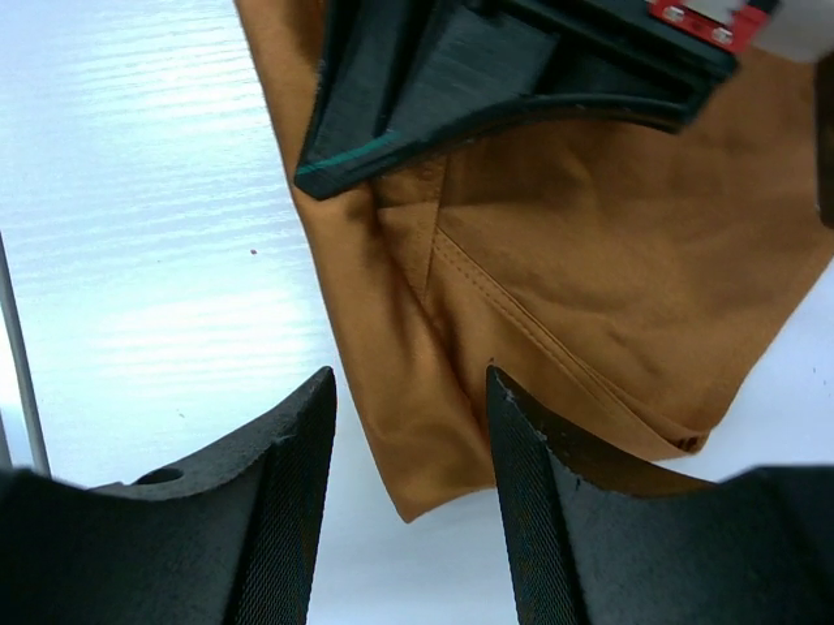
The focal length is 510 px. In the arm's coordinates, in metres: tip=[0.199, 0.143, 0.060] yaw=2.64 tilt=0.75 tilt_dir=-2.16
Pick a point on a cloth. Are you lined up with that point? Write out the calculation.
Cloth: at (620, 263)
Where the gripper would land if lowered vertically: (401, 359)
Gap right in the picture ~ 0.089 m
Gap up in the picture ~ 0.034 m
Picture right, in the arm's axes = (cos(yaw), sin(yaw)) = (cos(2.64), sin(2.64)) = (-0.877, 0.481)
Picture up, in the arm's axes = (-sin(yaw), cos(yaw)) = (-0.481, -0.877)
Move = gap right * picture right + gap up * picture up = 0.089 * (-0.877, 0.481) + 0.034 * (-0.481, -0.877) = (-0.094, 0.013) m
Goal = tip + move = (0.199, 0.143) + (-0.094, 0.013) = (0.105, 0.156) m
Distance to move = sqrt((-0.094)**2 + 0.013**2) = 0.095 m
Lined up (within 0.02 m)? 0.095 >= 0.02, so no
